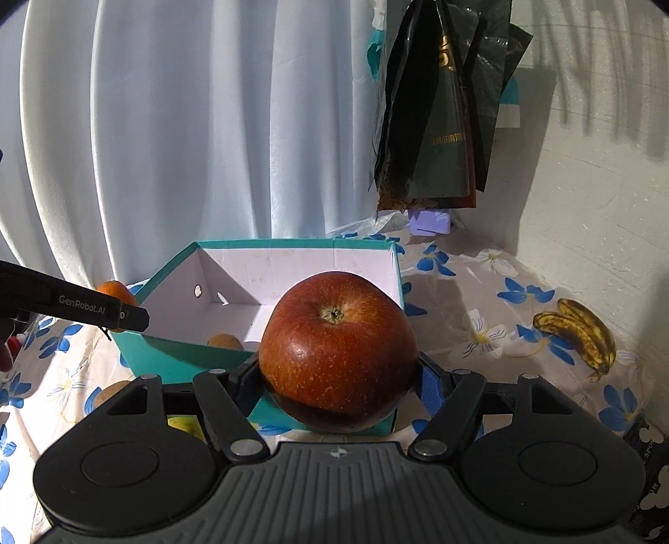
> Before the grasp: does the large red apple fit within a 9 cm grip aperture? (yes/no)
Yes
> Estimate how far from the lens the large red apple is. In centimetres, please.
9.8 cm
